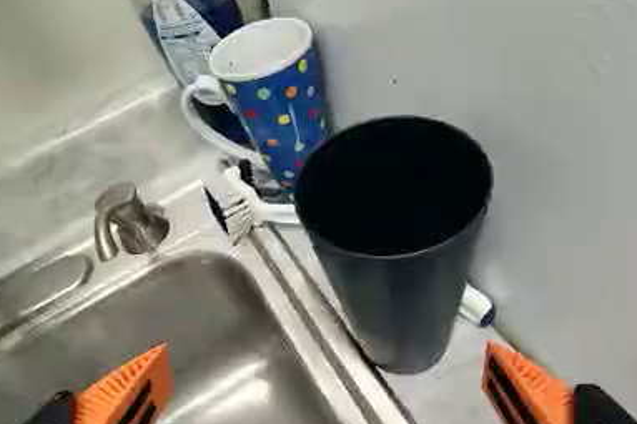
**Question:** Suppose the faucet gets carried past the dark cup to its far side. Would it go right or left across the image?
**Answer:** right

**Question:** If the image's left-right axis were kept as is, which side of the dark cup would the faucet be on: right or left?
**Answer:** left

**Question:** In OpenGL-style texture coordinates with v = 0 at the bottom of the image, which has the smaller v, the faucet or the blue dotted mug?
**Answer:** the faucet

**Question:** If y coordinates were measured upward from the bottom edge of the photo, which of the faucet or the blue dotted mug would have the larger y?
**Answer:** the blue dotted mug

